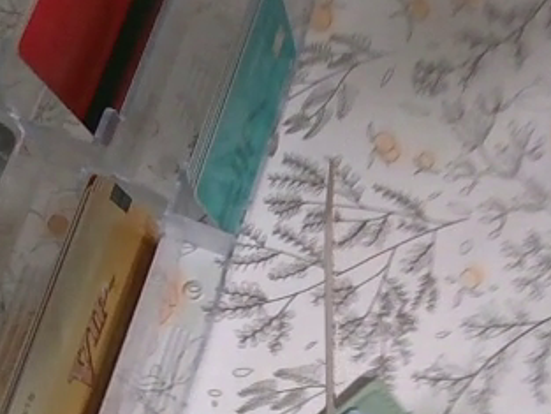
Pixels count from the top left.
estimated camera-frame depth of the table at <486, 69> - 0.318 metres.
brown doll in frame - No.
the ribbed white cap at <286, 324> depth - Not found.
